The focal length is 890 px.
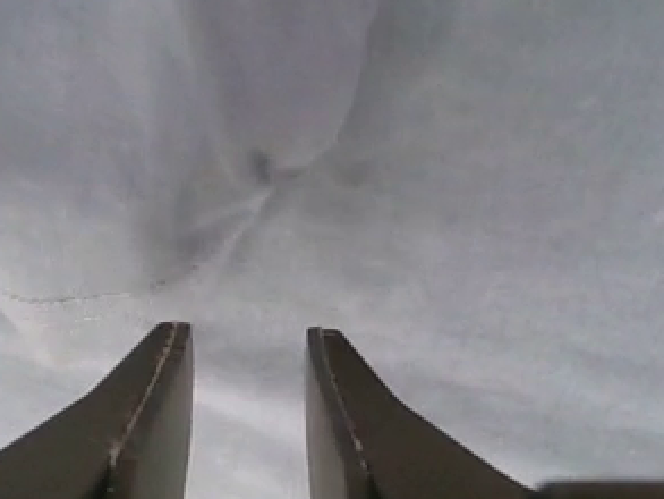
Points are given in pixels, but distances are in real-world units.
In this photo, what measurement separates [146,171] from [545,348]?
0.287 ft

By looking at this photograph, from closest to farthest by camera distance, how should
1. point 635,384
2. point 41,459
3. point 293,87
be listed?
point 41,459
point 293,87
point 635,384

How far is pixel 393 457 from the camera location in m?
0.088

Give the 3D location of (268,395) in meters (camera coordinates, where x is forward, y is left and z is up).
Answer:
(0.201, 0.015, -0.033)

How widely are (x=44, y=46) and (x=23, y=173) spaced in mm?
28

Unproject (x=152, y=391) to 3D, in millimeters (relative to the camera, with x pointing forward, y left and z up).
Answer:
(106, 22, -17)

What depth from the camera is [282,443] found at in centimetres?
20.8

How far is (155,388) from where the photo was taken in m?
0.107

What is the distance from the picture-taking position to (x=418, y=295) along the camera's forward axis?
182 mm

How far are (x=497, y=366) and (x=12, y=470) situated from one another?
0.125 metres

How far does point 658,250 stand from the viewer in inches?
6.65

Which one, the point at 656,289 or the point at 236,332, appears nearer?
the point at 656,289

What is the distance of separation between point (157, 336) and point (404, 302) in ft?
0.214

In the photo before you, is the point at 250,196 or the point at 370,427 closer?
the point at 370,427

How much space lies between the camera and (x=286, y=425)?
0.205 m

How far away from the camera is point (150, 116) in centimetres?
16.7

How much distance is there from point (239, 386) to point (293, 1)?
3.51 inches

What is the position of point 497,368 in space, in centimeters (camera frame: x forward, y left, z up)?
(18.8, -3.4, -2.5)

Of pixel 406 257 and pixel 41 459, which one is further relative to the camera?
pixel 406 257

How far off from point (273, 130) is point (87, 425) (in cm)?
8.3

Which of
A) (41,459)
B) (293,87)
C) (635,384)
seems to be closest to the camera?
(41,459)

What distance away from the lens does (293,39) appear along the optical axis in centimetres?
15.7

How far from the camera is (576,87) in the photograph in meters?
0.156
